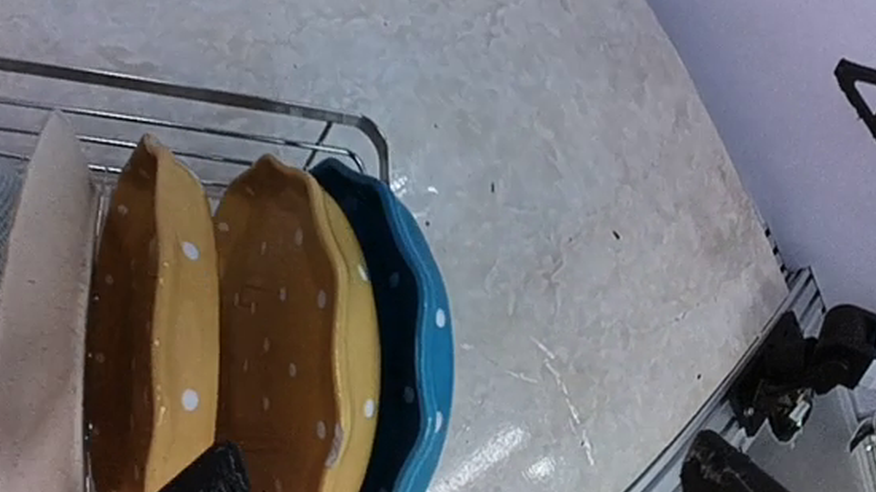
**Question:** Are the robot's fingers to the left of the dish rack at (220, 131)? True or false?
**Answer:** false

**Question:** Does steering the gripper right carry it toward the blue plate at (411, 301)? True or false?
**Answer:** false

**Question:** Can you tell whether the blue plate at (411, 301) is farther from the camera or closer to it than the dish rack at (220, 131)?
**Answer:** closer

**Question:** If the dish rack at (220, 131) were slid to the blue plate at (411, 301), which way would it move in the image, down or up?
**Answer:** down

